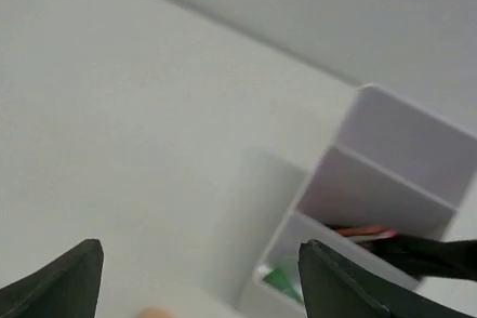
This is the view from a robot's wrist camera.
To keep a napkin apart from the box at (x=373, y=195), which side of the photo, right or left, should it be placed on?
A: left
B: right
A
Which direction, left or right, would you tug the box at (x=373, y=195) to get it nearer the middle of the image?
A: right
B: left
B
